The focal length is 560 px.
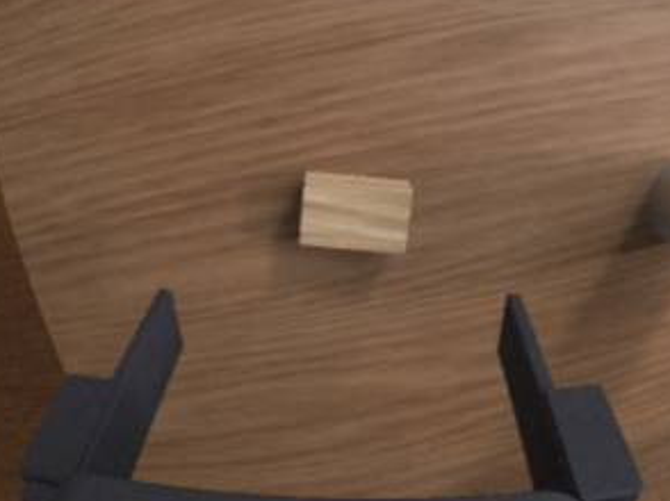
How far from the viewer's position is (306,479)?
32.0cm

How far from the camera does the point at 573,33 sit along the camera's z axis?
232 millimetres

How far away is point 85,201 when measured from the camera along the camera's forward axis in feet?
0.86

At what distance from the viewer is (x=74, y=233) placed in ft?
0.88

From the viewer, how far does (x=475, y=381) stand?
0.29m

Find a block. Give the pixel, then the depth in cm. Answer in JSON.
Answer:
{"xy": [356, 212], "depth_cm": 24.3}

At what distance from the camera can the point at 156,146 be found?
9.98 inches

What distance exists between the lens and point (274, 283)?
0.905 feet

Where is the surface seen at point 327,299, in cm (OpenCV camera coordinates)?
(-0.4, 2.5, 27.8)

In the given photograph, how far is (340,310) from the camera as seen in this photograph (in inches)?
11.05
